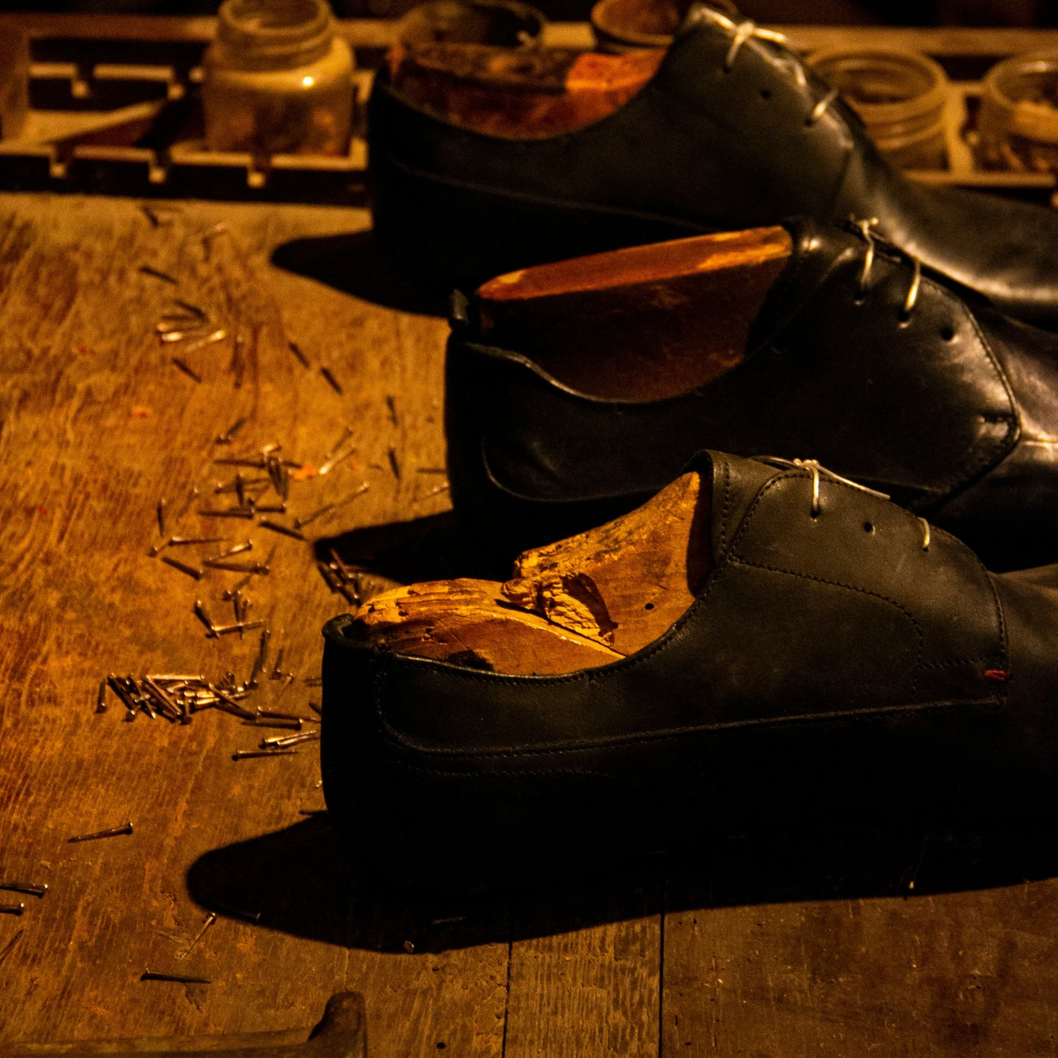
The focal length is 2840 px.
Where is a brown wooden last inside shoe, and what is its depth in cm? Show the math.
Pixel: (559, 595)
Endpoints: (355, 634), (710, 552)
Apparent size = √((710 − 355)² + (634 − 552)²) = 364 px
Physical size ≈ 11.7 cm
Depth = focal length × physical size ÷ apparent size = 2840 × 11.7 ÷ 364 = 91.3 cm
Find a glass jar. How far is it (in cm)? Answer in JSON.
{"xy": [278, 76], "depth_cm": 121.9}
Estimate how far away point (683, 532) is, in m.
0.914
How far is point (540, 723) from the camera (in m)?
0.878
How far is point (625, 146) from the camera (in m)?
1.106
